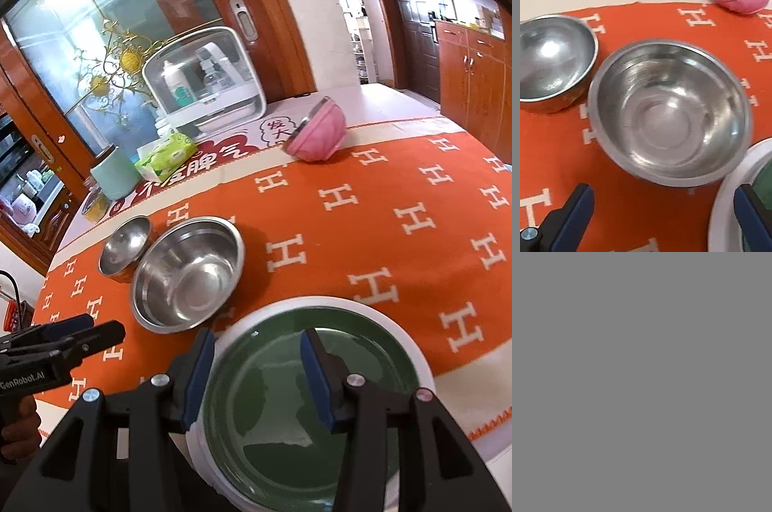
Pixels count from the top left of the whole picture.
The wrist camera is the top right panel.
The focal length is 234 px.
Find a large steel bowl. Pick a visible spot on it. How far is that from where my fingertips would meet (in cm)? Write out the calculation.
Where the fingertips would meet: at (660, 188), depth ≈ 13.1 cm
Large steel bowl: at (670, 113), depth ≈ 25.5 cm
Forward = object depth - fingertip depth = 25.5 - 13.1 = 12.4 cm
Right of the fingertips ≈ 1.1 cm
Down from the fingertips ≈ -5.0 cm
Total distance = sqrt(forward^2 + right^2 + down^2) = sqrt(12.4^2 + 1.1^2 + (-5.0)^2) = 13.4 cm
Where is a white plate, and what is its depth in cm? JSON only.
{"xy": [725, 227], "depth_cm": 19.5}
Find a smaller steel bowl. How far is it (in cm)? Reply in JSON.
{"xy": [543, 62], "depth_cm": 21.8}
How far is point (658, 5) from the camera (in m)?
0.34
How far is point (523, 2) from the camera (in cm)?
29.2
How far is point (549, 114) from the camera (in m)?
0.23
